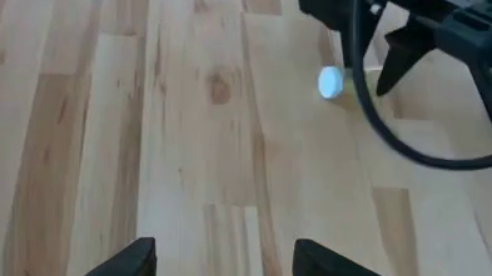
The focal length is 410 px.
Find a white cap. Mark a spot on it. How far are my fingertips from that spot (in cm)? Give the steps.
Where the fingertips would meet: at (233, 259), depth: about 11.0 cm
White cap: at (331, 78), depth: about 34.8 cm
Ahead = object depth - fingertip depth = 34.8 - 11.0 = 23.8 cm
Right of the fingertips: about 10.7 cm
Down from the fingertips: about -11.4 cm
Distance = sqrt(ahead^2 + right^2 + down^2) = sqrt(23.8^2 + 10.7^2 + (-11.4)^2) = 28.5 cm
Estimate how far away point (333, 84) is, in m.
0.347
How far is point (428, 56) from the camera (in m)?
0.395
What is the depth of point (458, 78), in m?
0.384
